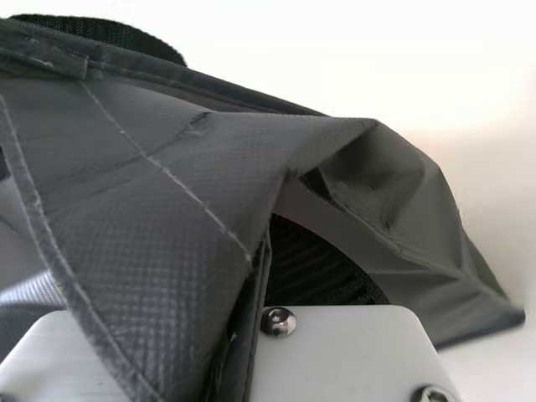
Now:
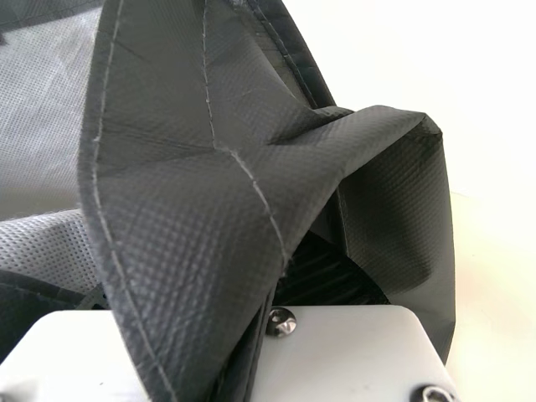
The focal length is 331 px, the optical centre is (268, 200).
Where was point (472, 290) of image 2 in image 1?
[493, 131]
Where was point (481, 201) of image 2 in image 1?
[479, 72]
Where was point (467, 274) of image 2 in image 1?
[486, 123]
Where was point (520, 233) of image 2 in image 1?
[517, 78]
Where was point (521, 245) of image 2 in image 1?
[521, 86]
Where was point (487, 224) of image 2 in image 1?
[489, 85]
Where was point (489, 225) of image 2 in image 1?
[491, 85]
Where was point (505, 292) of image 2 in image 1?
[519, 121]
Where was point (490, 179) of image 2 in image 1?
[476, 50]
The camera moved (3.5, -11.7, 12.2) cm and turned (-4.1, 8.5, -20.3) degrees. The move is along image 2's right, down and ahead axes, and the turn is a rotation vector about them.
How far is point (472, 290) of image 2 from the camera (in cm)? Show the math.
In image 1: (493, 131)
Lens distortion: small
Without the rotation = (493, 131) rotated by (4.1, -8.5, 20.3) degrees = (442, 182)
Shift in y = 182 - 290 = -108 px
Pixels from centre = 182 - 200 = -18 px
Depth = (focal length * move down - pixels from centre * move ahead) / shift = (331 * (-11.7) - (-18) * 12.2) / (-108) = (-3872.7 - (-219.6)) / (-108) = -3653.1 / (-108) = 33.8 cm
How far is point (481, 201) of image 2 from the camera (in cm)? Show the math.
In image 1: (479, 72)
Lens distortion: small
Without the rotation = (479, 72) rotated by (4.1, -8.5, 20.3) degrees = (452, 126)
Shift in y = 126 - 201 = -75 px
Pixels from centre = 126 - 200 = -74 px
Depth = (focal length * move down - pixels from centre * move ahead) / shift = (331 * (-11.7) - (-74) * 12.2) / (-75) = (-3872.7 - (-902.8)) / (-75) = -2969.9 / (-75) = 39.6 cm
